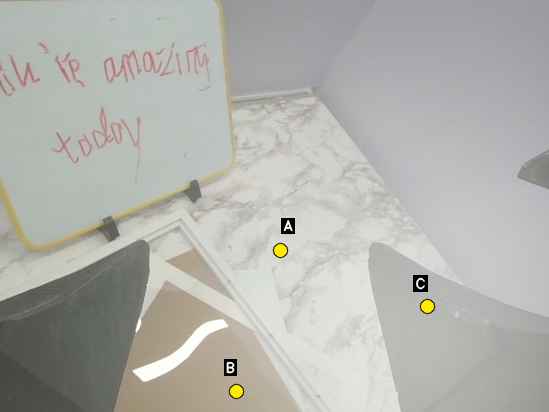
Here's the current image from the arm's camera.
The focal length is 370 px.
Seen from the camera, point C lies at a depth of 9 cm.
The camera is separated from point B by 49 cm.
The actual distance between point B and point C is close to 46 cm.
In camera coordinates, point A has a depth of 65 cm.
